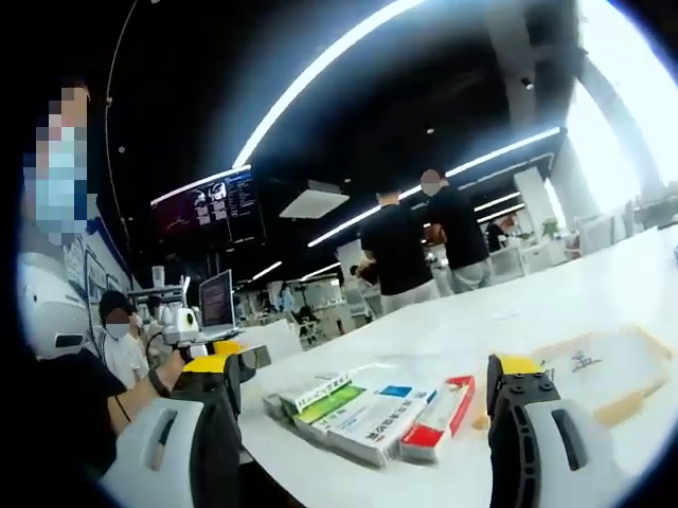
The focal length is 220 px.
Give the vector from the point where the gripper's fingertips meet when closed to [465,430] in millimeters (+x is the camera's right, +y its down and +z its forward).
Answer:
(106, 134, 43)

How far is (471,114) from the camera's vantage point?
8.539 ft

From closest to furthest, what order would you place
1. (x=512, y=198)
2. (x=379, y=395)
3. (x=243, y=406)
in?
(x=379, y=395) < (x=243, y=406) < (x=512, y=198)

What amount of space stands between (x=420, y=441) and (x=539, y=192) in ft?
20.774

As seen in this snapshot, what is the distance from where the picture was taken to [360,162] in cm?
331.9

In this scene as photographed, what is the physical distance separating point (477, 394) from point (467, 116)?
3682 mm

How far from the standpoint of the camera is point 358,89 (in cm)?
196.1

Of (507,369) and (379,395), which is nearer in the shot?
(507,369)

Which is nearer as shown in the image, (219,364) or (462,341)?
(219,364)

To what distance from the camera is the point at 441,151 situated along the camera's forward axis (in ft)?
11.347

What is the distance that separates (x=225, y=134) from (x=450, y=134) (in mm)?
3240

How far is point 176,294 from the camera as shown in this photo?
2.888m

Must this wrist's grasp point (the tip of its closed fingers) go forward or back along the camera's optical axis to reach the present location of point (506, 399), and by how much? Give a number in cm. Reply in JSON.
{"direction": "back", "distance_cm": 7.1}

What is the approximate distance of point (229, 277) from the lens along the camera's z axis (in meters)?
0.815

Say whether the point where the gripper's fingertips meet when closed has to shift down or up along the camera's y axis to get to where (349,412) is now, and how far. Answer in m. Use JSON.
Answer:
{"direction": "down", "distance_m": 0.149}

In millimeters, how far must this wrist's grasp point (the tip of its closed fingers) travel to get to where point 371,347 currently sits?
585

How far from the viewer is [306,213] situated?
3902 millimetres

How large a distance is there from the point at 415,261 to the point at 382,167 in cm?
249.1

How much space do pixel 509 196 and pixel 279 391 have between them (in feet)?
19.871

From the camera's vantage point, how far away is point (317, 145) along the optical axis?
269.5 centimetres

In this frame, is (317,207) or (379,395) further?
(317,207)

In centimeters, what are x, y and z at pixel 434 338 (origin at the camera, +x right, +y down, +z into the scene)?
(21.0, 22.2, 56.6)

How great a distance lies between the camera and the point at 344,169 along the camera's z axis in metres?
3.390

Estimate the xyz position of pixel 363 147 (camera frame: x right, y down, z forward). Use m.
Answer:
(0.076, -1.598, 2.995)

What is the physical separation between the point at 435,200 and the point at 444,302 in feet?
3.340

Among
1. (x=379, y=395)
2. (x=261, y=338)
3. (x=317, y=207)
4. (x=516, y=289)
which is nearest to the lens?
(x=379, y=395)

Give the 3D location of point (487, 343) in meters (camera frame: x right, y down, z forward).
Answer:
(0.272, 0.182, 0.394)
